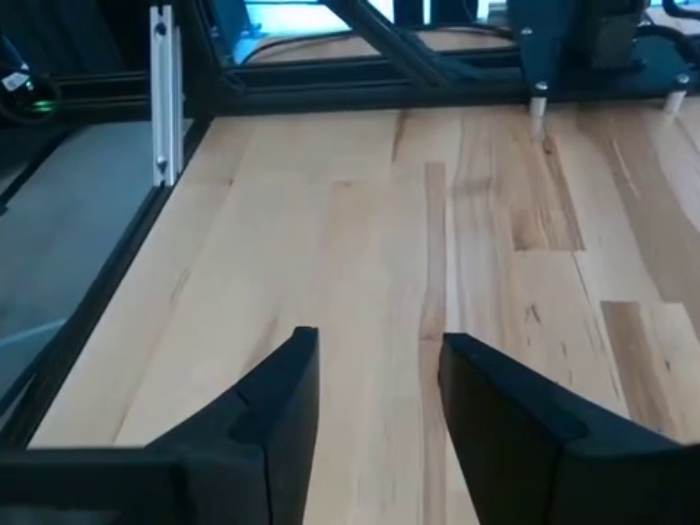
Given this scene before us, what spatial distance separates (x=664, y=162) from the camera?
0.349 m

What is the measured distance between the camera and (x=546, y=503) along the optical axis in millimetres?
62

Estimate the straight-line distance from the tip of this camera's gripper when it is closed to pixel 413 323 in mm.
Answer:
175

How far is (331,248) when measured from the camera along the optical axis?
331 millimetres

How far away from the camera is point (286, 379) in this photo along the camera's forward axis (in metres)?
0.078

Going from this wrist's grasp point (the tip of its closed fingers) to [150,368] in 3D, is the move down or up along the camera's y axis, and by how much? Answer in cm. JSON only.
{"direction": "down", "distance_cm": 4.4}

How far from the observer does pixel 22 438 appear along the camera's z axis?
0.257 m

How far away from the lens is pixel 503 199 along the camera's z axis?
0.344 m

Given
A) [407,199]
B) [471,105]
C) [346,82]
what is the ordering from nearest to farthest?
1. [407,199]
2. [471,105]
3. [346,82]

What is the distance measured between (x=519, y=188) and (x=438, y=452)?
20.6 centimetres

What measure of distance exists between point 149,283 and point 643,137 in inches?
15.32

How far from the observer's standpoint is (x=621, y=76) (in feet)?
1.282

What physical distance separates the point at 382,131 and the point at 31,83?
0.399 metres

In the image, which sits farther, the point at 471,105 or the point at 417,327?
the point at 471,105

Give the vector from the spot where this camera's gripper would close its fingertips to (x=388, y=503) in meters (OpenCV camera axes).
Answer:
(0.009, 0.091, 0.106)

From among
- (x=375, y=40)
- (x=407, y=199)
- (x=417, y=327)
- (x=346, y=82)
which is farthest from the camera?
(x=346, y=82)

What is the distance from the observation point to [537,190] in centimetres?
34.7

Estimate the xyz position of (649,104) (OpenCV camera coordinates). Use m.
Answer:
(0.252, -0.133, 0.400)

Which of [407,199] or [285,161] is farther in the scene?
[285,161]

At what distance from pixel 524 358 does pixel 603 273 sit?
81 millimetres

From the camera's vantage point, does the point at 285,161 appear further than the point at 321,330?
Yes

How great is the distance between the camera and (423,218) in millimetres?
341

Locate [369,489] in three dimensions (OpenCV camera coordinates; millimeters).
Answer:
(9, 106, 220)

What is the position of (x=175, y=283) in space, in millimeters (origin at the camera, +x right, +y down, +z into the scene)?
(-121, 15, 326)

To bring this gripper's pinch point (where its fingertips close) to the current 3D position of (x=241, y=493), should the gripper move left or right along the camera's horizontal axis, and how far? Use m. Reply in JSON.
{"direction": "left", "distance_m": 0.020}

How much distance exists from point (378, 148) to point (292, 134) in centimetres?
8.6

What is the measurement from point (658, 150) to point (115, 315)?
410 mm
